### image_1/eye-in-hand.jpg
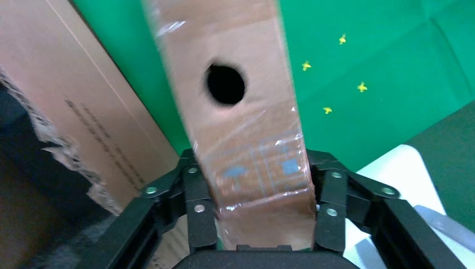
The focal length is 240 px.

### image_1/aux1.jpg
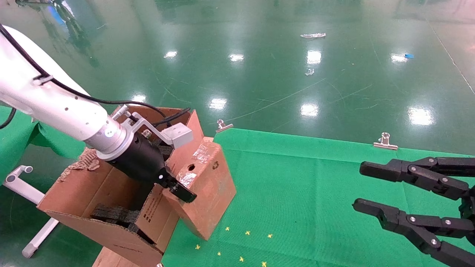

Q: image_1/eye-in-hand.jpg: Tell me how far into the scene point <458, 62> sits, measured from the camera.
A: Roughly 35.8 centimetres.
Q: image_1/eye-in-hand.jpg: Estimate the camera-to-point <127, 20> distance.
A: Its depth is about 28.5 centimetres.
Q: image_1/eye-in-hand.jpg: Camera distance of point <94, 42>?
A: 26.4 centimetres or so.
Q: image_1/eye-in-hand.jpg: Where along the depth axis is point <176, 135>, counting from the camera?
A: It's 33.4 centimetres away.
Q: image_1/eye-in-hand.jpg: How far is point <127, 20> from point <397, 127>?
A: My estimate is 40.5 centimetres.
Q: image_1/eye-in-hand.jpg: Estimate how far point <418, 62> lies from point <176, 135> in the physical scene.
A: 36.1 centimetres
